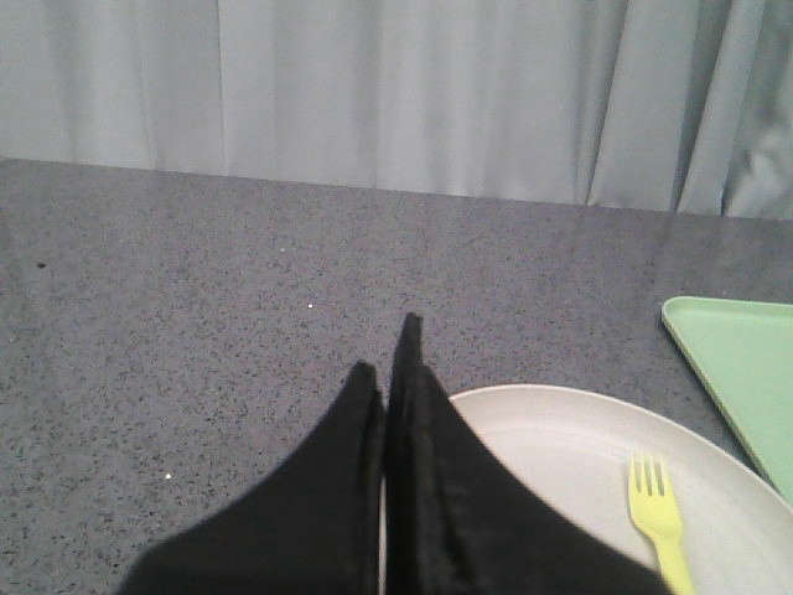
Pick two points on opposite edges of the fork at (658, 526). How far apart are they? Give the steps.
Actual size ≈ 2.3 cm
Edges: (640, 531), (681, 520)
Size in pixels = sqrt((681 - 640)^2 + (531 - 520)^2) = 42 px
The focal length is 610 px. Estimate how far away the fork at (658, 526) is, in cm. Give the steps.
Depth = focal length * actual size / size in pixels = 610 * 2.3 / 42 = 33.4 cm
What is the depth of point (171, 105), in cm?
70.5
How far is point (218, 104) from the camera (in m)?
0.70
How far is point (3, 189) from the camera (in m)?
0.66
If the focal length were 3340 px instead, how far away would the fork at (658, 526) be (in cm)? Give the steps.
Depth = focal length * actual size / size in pixels = 3340 * 2.3 / 42 = 182.9 cm
